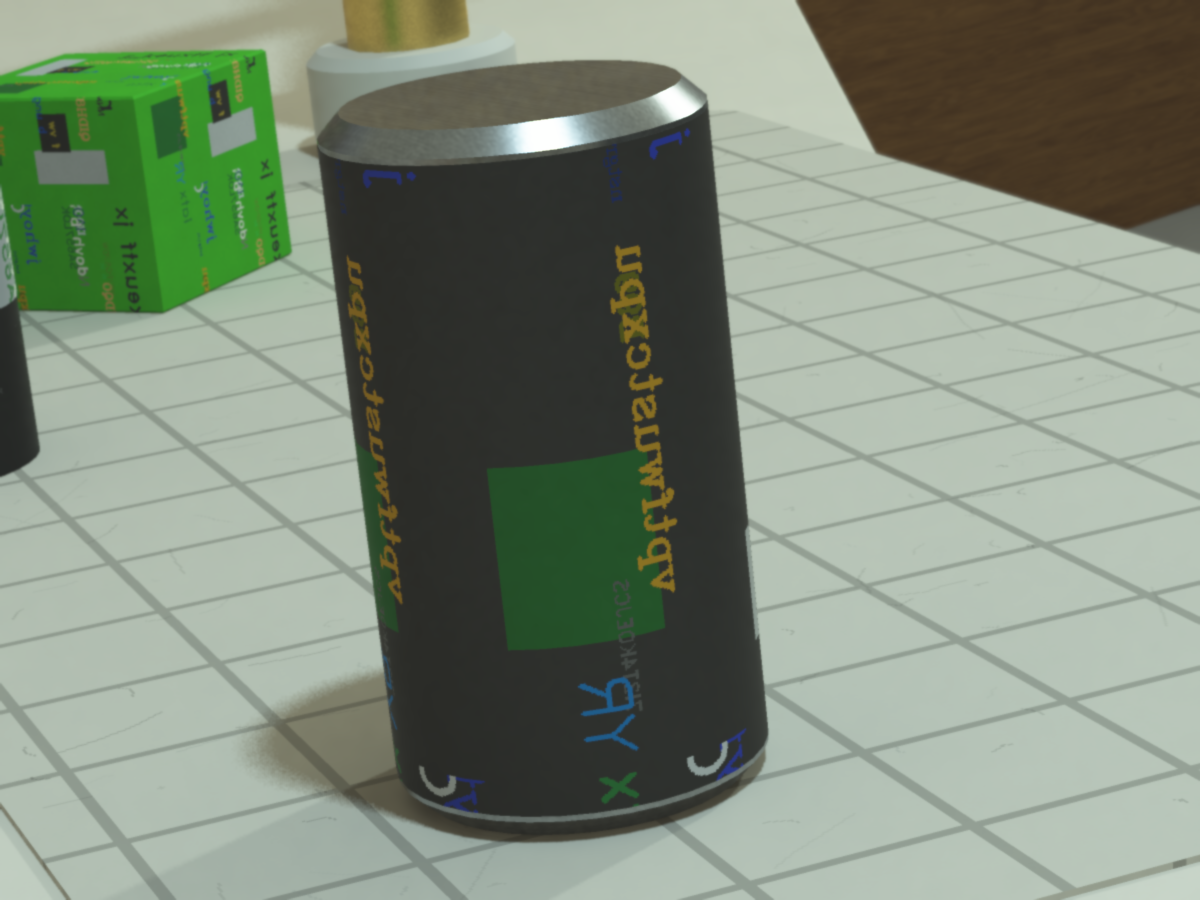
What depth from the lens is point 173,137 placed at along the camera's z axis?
1.008 m

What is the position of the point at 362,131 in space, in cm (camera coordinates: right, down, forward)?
(-3.9, -5.2, 57.3)

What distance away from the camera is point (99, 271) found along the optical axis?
101.2 centimetres

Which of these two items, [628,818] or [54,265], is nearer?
[628,818]

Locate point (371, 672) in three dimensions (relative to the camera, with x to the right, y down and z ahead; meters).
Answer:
(-0.045, 0.043, 0.686)

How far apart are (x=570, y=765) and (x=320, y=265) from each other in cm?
48.0

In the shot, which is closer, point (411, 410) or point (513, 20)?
point (411, 410)

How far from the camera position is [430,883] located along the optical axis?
0.580 meters

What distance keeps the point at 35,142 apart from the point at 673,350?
472 millimetres

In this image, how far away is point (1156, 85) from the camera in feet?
16.876

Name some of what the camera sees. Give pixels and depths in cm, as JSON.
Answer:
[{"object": "box", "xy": [139, 177], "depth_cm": 99.6}]

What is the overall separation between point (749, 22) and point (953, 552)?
28.10 inches

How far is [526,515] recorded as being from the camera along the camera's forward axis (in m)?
0.575

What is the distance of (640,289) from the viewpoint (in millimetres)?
570

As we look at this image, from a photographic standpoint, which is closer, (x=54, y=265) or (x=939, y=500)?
(x=939, y=500)

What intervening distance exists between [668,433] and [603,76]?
0.209 ft

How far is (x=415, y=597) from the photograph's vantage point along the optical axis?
0.589 meters

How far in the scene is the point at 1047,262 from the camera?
0.955 m
